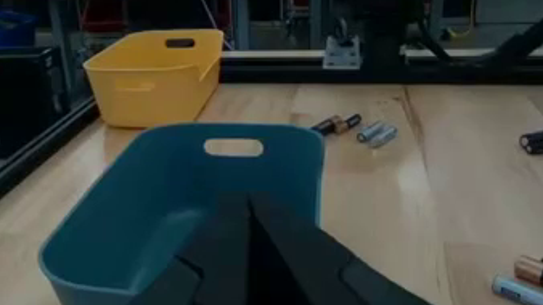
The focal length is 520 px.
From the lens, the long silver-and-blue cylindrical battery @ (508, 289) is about 32 centimeters away.
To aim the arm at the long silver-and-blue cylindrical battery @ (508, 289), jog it 18 centimeters to the right and 15 centimeters down.
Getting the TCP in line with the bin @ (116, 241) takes 7 centimeters to the left and 14 centimeters down.
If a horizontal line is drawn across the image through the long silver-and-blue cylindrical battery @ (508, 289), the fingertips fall above it.
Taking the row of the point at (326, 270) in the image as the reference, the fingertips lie above it.
